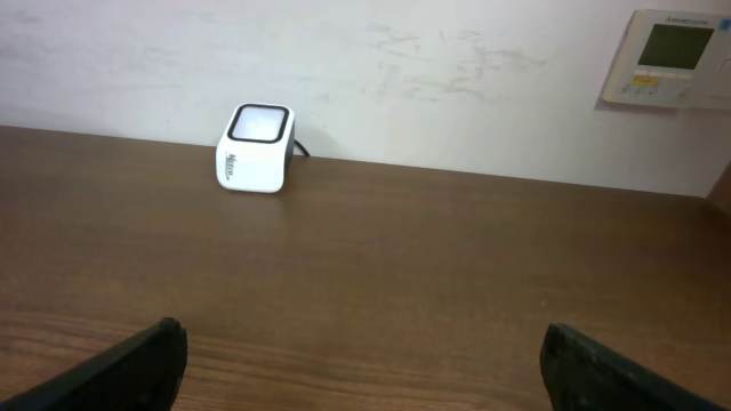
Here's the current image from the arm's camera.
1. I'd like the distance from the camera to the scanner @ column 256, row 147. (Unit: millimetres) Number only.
482
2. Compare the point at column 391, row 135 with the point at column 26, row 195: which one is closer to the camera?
point at column 26, row 195
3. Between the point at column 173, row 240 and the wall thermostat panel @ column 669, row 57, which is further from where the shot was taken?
wall thermostat panel @ column 669, row 57
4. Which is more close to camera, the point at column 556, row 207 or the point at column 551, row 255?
point at column 551, row 255
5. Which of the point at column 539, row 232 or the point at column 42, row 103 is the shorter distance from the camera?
point at column 539, row 232
